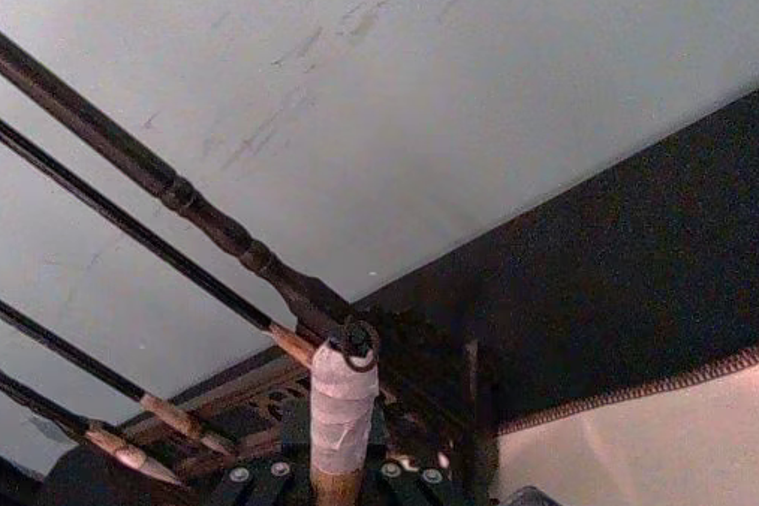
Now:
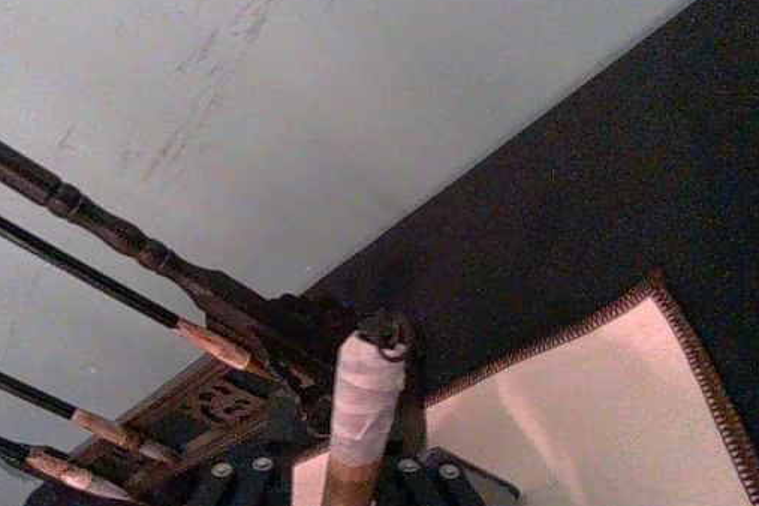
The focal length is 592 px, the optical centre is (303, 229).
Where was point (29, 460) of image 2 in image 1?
[88, 434]
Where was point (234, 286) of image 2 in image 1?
[330, 295]
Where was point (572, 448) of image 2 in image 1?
[669, 504]
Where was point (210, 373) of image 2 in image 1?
[287, 376]
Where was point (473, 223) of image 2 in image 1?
[562, 251]
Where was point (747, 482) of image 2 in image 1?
out of view
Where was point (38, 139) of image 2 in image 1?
[125, 118]
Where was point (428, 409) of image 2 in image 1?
[502, 437]
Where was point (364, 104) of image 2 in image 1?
[460, 117]
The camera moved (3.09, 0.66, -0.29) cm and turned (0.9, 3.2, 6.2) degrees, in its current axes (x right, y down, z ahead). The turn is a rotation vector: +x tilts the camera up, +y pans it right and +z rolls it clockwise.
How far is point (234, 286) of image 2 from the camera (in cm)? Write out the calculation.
In image 1: (330, 295)
Lens distortion: small
Corrected for the turn = (330, 295) rotated by (-0.9, -3.2, -6.2) degrees = (304, 303)
Parallax in x = 304 - 234 = 70 px
Pixels from centre = 304 - 303 = 1 px
Depth = (focal length * move right - pixels from centre * move ahead) / parallax = (592 * 3.09 - 1 * (-0.29)) / 70 = (1829.28 - (-0.29)) / 70 = 1829.57 / 70 = 26.1 cm
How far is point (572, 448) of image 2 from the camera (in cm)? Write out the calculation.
In image 1: (669, 504)
Lens distortion: small
Corrected for the turn = (669, 504) rotated by (-0.9, -3.2, -6.2) degrees = (654, 468)
Parallax in x = 654 - 572 = 82 px
Pixels from centre = 654 - 303 = 351 px
Depth = (focal length * move right - pixels from centre * move ahead) / parallax = (592 * 3.09 - 351 * (-0.29)) / 82 = (1829.28 - (-101.79)) / 82 = 1931.07 / 82 = 23.5 cm
